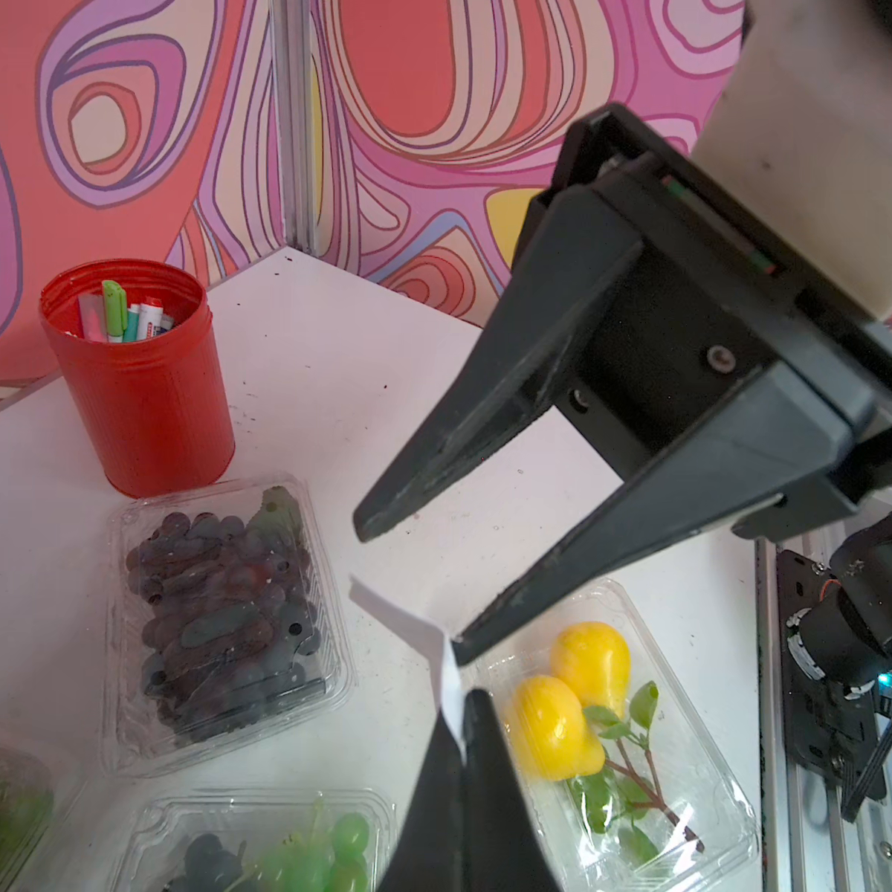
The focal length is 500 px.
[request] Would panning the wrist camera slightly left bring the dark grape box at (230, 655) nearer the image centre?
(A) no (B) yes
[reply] (B) yes
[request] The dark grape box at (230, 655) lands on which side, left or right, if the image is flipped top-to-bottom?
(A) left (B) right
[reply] (A) left
